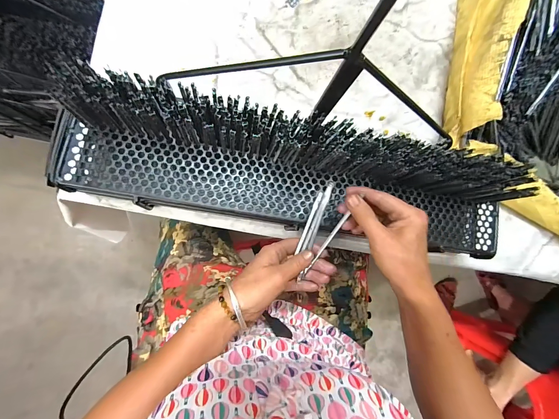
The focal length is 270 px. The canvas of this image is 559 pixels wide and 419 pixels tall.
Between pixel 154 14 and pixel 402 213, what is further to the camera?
pixel 154 14

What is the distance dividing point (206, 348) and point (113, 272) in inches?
33.37

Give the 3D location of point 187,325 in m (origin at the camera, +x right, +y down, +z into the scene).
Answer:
(-0.098, 0.125, 0.288)

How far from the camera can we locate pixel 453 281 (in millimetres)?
1082

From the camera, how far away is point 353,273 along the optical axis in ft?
1.634

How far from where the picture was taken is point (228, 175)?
0.356m

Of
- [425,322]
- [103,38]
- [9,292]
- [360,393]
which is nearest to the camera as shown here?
[360,393]

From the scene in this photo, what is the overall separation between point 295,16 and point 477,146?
37.8cm

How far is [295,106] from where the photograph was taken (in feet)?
1.550

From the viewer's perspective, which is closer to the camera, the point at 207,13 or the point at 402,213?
the point at 402,213

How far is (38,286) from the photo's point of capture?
0.904m

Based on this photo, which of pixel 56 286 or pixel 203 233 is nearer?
pixel 203 233

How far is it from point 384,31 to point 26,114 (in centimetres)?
87.6

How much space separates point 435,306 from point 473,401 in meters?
0.124

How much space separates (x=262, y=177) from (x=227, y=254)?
0.208m

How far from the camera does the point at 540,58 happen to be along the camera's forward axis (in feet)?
1.296

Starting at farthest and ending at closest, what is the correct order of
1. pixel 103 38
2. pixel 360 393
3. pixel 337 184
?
pixel 103 38, pixel 337 184, pixel 360 393

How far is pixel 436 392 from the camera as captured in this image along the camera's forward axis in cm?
31.7

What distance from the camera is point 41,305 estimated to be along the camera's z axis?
0.910 metres

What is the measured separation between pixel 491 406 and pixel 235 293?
308 millimetres

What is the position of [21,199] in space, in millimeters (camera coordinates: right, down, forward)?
(-906, -35, 945)

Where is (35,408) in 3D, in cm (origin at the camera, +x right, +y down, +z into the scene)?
(-80.1, 65.3, 88.4)

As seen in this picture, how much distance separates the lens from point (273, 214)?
1.178ft
